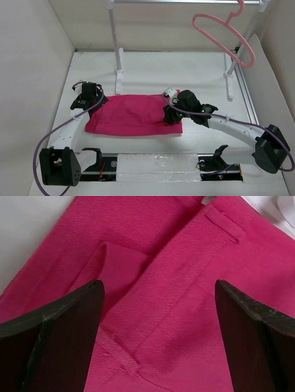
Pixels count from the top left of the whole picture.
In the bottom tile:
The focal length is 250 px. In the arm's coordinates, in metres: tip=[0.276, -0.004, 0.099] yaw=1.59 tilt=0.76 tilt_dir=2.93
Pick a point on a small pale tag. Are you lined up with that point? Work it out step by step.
Small pale tag: pixel (210, 197)
Where the gripper would land if lowered vertically: (145, 264)
Error right in the picture ≈ 0.059 m
Error up in the picture ≈ 0.058 m
Picture right, in the arm's axes = (cos(yaw), sin(yaw)) = (cos(1.59), sin(1.59)) = (-0.019, 1.000)
Picture up, in the arm's axes = (-sin(yaw), cos(yaw)) = (-1.000, -0.019)
Move = error right × picture right + error up × picture up = 0.059 × (-0.019, 1.000) + 0.058 × (-1.000, -0.019) = (-0.059, 0.058) m
Goal = tip + move = (0.276, -0.004) + (-0.059, 0.058) = (0.217, 0.054) m
Length of the move = √((-0.059)² + 0.058²) = 0.083 m
Lined up (within 0.02 m)? 0.083 ≥ 0.02, so no
